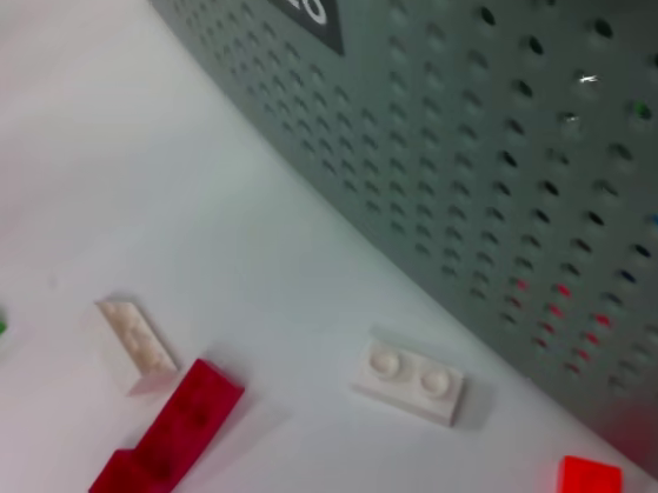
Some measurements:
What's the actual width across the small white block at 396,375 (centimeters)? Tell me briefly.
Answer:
1.7 cm or so.
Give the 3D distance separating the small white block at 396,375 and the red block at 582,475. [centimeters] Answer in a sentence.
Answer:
It's about 5.9 cm.
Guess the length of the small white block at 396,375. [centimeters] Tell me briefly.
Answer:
3.2 cm, roughly.
